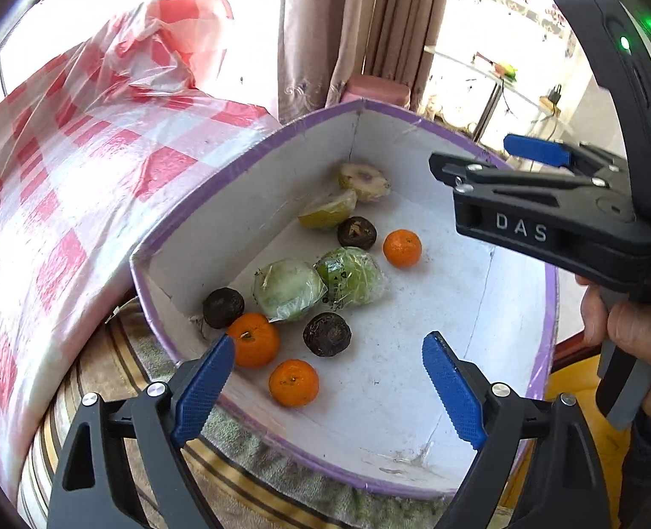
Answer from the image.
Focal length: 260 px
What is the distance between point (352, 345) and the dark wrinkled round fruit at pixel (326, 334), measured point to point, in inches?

1.4

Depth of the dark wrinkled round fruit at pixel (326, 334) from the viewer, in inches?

8.0

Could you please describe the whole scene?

A white container with purple edging holds orange fruits, dark wrinkled round fruits, two plastic-wrapped green items and some yellowish-green pieces. Black gripper jaws with blue pads reach in from the edges of the view. A red and white checked covering lies to the left, with striped fabric below and curtains behind.

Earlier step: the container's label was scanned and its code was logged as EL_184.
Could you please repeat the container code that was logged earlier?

EL_184

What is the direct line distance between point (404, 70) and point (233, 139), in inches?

53.8

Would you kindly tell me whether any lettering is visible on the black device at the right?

Yes, there is.

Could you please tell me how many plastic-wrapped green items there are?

Two

